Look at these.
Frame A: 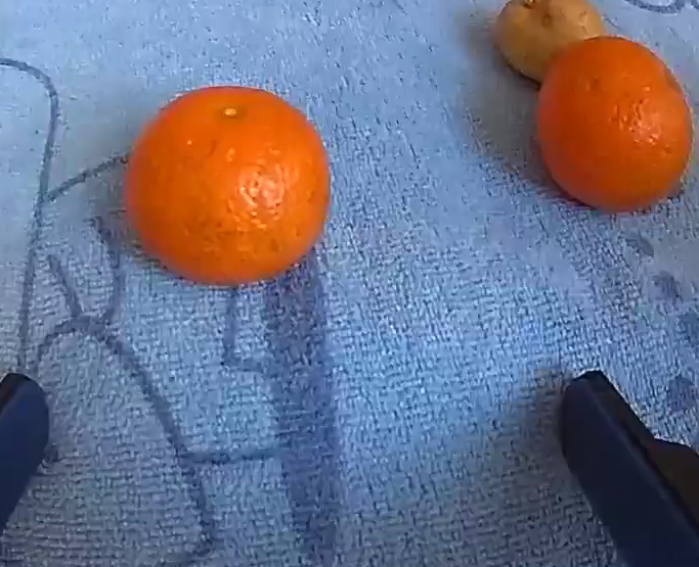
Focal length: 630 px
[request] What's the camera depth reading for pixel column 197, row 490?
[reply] Relative to the camera, pixel column 197, row 490 sits at a depth of 10 cm.
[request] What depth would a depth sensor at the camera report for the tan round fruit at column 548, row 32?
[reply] The depth of the tan round fruit at column 548, row 32 is 14 cm.
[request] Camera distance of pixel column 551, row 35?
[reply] The camera is separated from pixel column 551, row 35 by 14 cm.
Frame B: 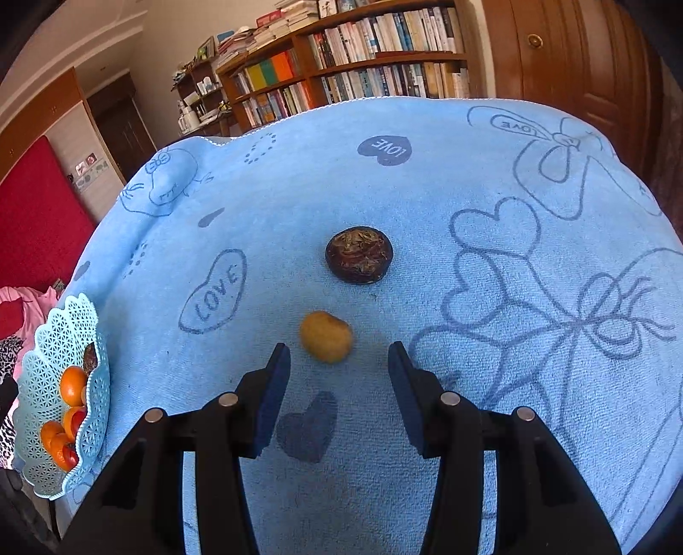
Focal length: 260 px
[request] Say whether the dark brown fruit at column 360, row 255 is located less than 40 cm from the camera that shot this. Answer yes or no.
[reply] yes
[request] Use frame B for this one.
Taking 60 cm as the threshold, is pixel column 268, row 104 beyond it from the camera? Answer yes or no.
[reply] yes
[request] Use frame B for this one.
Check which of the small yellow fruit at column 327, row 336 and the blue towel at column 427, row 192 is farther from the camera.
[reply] When the small yellow fruit at column 327, row 336 and the blue towel at column 427, row 192 are compared by camera distance, the farther is the blue towel.
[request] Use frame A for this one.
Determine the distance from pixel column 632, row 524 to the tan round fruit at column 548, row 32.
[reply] A string stretched from pixel column 632, row 524 to the tan round fruit at column 548, row 32 would measure 11 cm.
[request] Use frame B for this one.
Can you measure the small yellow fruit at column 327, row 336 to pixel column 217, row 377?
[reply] The distance from the small yellow fruit at column 327, row 336 to pixel column 217, row 377 is 8 cm.
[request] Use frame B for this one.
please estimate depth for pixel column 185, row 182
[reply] The depth of pixel column 185, row 182 is 35 cm.
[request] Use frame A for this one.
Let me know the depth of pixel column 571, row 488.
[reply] Pixel column 571, row 488 is at a depth of 11 cm.
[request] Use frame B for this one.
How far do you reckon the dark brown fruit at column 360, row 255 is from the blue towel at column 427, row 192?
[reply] Between the dark brown fruit at column 360, row 255 and the blue towel at column 427, row 192, the distance is 10 cm.
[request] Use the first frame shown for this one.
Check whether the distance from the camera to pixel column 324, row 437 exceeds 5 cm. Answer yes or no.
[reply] yes
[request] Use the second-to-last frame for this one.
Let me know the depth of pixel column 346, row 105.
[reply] Pixel column 346, row 105 appears at a camera distance of 15 cm.
